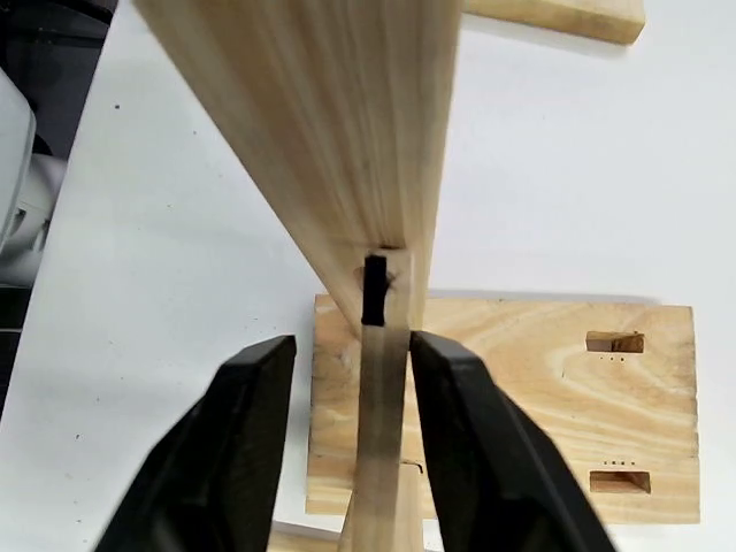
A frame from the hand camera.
Depth reading at the spot at (478, 385) in millimeters? Answer in JSON.
=> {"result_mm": 67}
Is the camera more than 100 millimetres away from the spot at (673, 354)? Answer in JSON.
=> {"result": true}
Please report the distance between the lens and the spot at (366, 354). Measure in millimeters. Answer in JSON.
=> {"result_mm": 88}
How far into the scene is the spot at (649, 461), counting from the camera in millimeters? Answer in JSON.
=> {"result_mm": 192}
Length of the straight line joining the spot at (649, 461) and the spot at (673, 354) in millimeters? Answer in JSON.
=> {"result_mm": 62}
Could you estimate how far the spot at (484, 400) is from the camera in millimeters? Answer in JSON.
=> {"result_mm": 64}
Where along the depth axis is the spot at (385, 372), counting from the camera in millimeters? Answer in JSON.
=> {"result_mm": 90}
Would you say the spot at (369, 229) sits under 200 millimetres away from the camera? Answer in JSON.
=> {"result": true}
